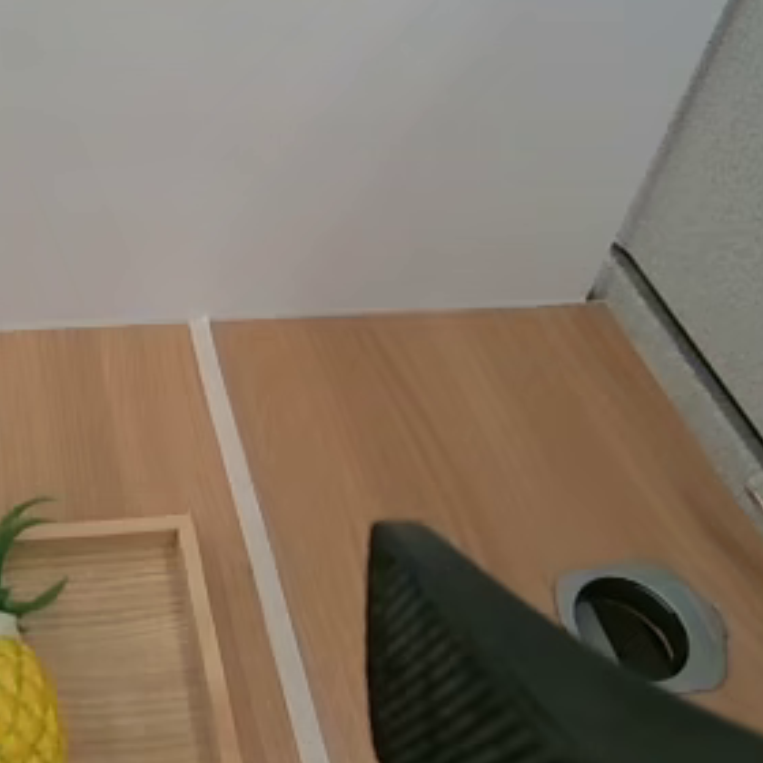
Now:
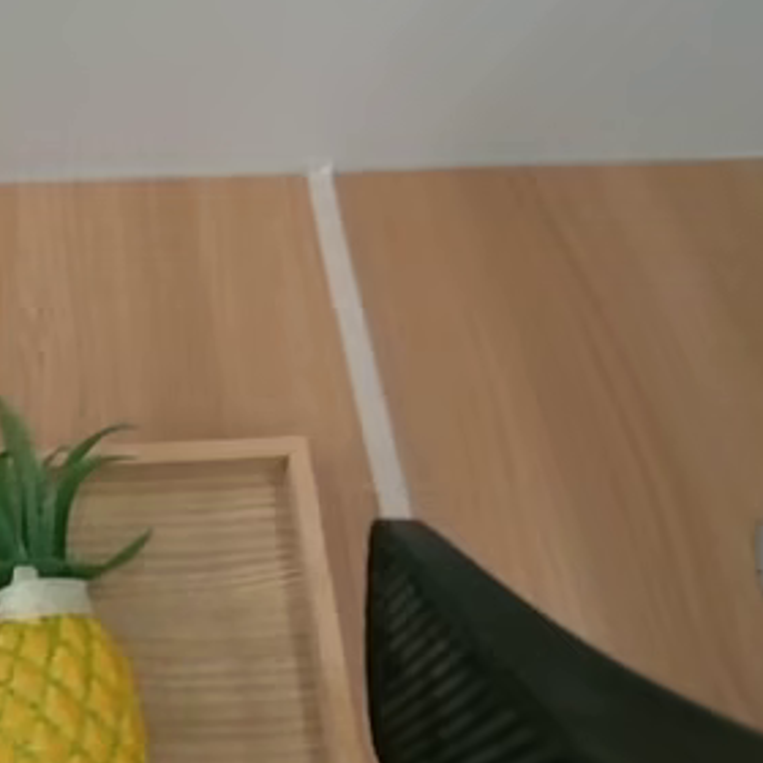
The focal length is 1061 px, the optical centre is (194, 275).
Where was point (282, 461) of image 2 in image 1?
[173, 535]
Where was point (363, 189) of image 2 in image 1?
[235, 334]
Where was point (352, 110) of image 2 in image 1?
[222, 269]
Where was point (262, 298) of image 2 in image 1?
[155, 418]
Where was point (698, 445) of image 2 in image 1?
[506, 519]
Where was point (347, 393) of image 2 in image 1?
[225, 488]
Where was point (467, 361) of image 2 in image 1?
[321, 461]
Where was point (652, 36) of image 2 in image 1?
[447, 207]
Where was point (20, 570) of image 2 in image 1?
out of view
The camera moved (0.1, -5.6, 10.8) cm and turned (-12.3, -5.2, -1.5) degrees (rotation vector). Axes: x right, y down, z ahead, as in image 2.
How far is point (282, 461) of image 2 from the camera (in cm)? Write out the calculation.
In image 1: (173, 535)
Lens distortion: small
With the camera's turn undone = (173, 535) rotated by (12.3, 5.2, 1.5) degrees = (265, 303)
Parallax in y = 303 − 461 = -158 px
Pixels from centre = 303 − 275 = 28 px
Depth = (focal length × move down − pixels from centre × move ahead) ÷ parallax = (1061 × (-5.6) − 28 × 10.8) ÷ (-158) = (-5941.6 − 302.4) ÷ (-158) = -6244 ÷ (-158) = 39.5 cm
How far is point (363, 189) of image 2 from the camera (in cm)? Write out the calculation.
In image 1: (235, 334)
Lens distortion: small
With the camera's turn undone = (235, 334) rotated by (12.3, 5.2, 1.5) degrees = (335, 107)
Parallax in y = 107 − 189 = -82 px
Pixels from centre = 107 − 275 = -168 px
Depth = (focal length × move down − pixels from centre × move ahead) ÷ parallax = (1061 × (-5.6) − (-168) × 10.8) ÷ (-82) = (-5941.6 − (-1814.4)) ÷ (-82) = -4127.2 ÷ (-82) = 50.3 cm
